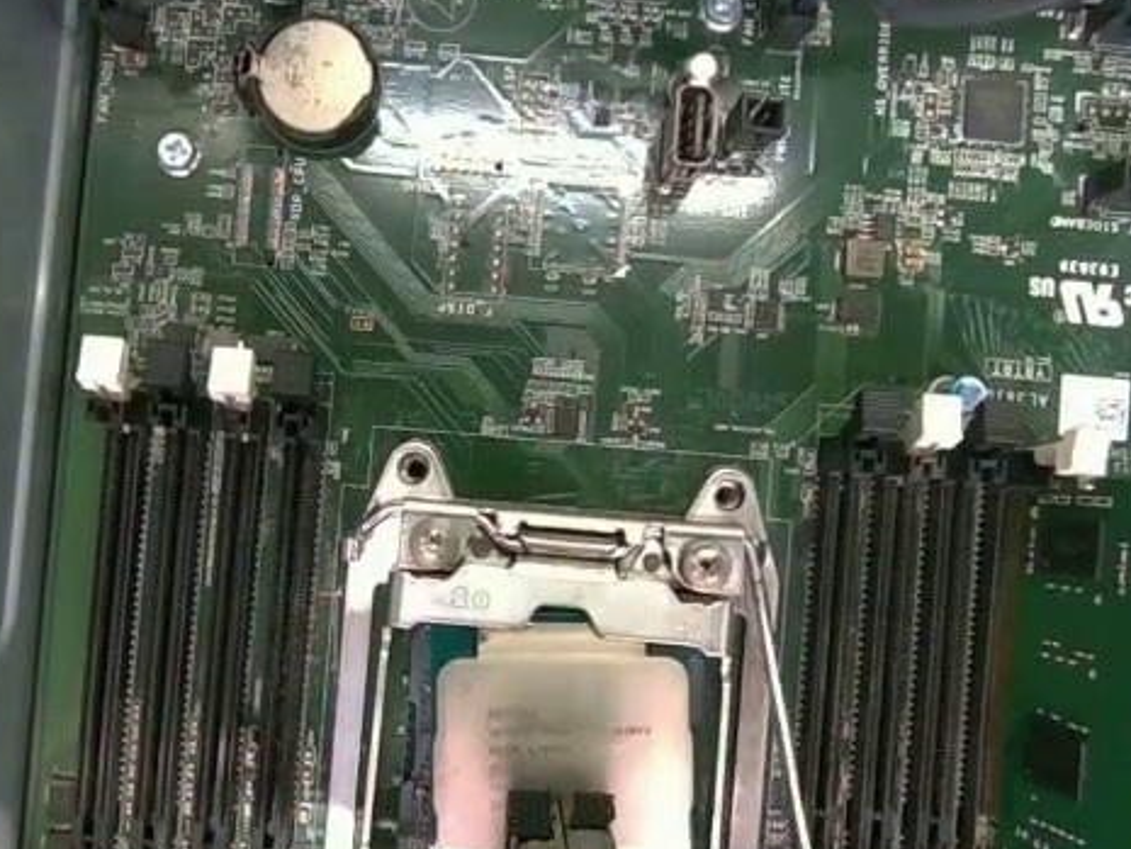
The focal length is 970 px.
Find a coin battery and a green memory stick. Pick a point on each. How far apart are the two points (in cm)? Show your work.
Coin battery: pixel (310, 76), depth ≈ 16.5 cm
Green memory stick: pixel (1093, 694), depth ≈ 14.8 cm
Offset in the image plane ≈ 16.1 cm
Depth offset = 16.5 - 14.8 = 1.7 cm
Distance = sqrt(offset in the image plane^2 + depth offset^2) = sqrt(16.1^2 + 1.7^2) = 16.2 cm
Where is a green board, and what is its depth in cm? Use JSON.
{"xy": [533, 280], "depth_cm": 17.2}
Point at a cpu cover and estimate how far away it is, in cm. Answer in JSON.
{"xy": [553, 592], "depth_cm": 16.3}
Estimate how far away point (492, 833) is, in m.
0.16
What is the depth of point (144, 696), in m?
0.17
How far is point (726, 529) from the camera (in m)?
0.17
